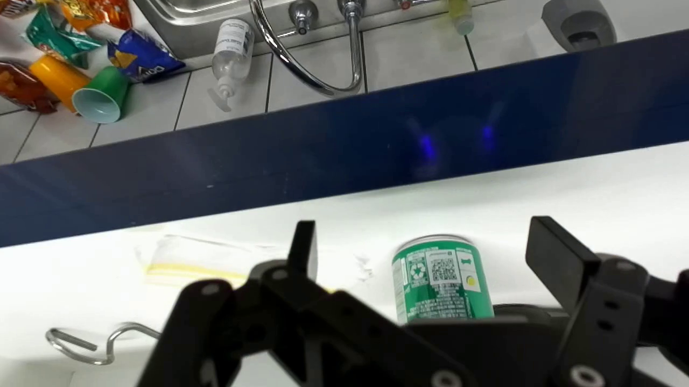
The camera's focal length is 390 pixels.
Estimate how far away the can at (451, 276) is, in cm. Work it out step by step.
Physical span ≈ 5.4 cm
Edge pixels: (393, 281), (484, 274)
Apparent span = √((484 - 393)² + (281 - 274)²) = 91 px
Depth = focal length · physical span / apparent span = 390 · 5.4 / 91 = 23.1 cm
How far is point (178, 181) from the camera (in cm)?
23.6
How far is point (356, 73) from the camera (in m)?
0.67
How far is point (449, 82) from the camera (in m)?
0.23
